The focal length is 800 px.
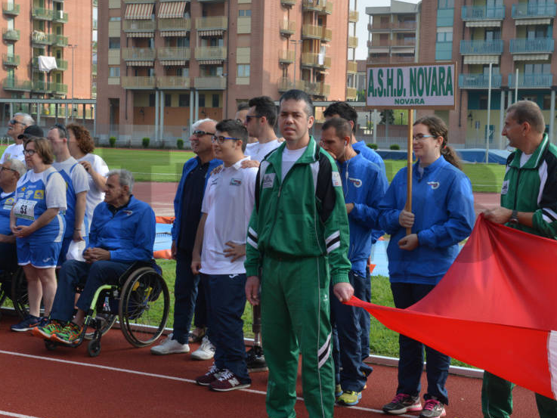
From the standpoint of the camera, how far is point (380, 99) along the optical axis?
691 cm

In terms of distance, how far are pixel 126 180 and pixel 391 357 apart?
3.24 meters

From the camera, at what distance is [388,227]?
6.21 m

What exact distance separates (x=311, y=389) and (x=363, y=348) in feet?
6.96

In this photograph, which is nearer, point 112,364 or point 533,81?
point 112,364

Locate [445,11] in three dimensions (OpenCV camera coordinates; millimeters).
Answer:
(14994, -17713, 71907)

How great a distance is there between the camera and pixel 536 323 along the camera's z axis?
5235 mm

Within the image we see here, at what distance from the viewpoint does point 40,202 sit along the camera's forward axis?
8.48 metres

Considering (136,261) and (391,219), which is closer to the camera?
(391,219)

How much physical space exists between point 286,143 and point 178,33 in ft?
246

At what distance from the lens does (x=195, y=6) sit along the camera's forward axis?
77.3 metres

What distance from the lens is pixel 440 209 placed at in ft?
19.8

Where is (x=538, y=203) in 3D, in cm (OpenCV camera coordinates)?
(176, -4, 546)

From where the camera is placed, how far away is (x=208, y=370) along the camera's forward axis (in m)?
7.43

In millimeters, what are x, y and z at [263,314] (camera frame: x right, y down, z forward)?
(-104, 723, 5471)

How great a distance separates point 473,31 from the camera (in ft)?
235

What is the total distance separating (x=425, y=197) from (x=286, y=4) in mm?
73398

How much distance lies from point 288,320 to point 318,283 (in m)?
0.38

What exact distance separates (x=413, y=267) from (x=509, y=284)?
2.60 ft

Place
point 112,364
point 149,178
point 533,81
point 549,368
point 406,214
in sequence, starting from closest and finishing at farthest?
point 549,368 < point 406,214 < point 112,364 < point 149,178 < point 533,81

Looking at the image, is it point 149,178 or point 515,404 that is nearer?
point 515,404

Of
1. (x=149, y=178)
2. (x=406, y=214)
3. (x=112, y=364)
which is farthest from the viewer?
(x=149, y=178)

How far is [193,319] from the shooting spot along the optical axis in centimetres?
911
